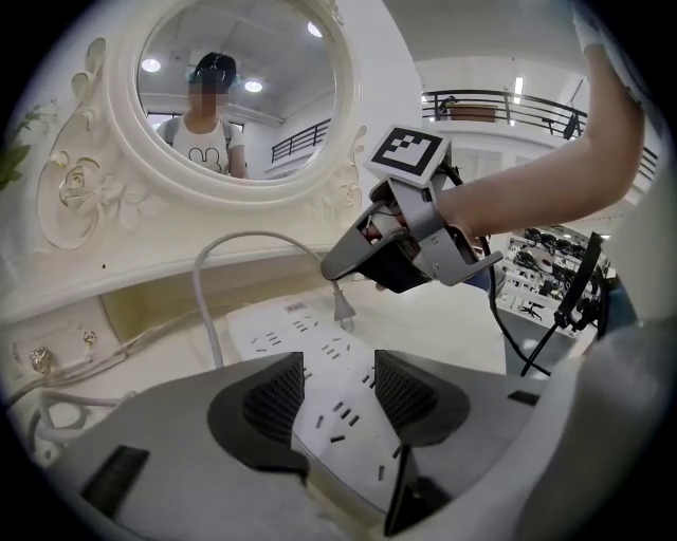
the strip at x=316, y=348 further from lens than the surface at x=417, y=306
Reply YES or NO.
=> NO.
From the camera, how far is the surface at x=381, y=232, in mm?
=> Looks like 150 millimeters.
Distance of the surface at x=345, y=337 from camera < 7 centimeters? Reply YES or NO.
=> NO.
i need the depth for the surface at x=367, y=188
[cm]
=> It's roughly 47.7 centimeters from the lens.
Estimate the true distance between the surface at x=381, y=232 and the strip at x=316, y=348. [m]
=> Around 0.121 meters.
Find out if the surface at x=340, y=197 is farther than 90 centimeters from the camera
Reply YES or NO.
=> NO.
